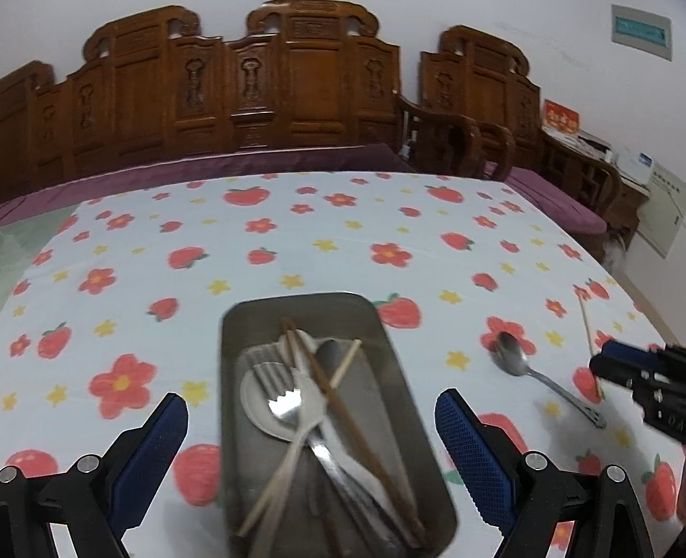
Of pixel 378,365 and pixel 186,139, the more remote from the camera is pixel 186,139.
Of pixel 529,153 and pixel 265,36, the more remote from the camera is pixel 529,153.
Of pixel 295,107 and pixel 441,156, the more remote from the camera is pixel 295,107.
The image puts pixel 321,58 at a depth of 1.069 meters.
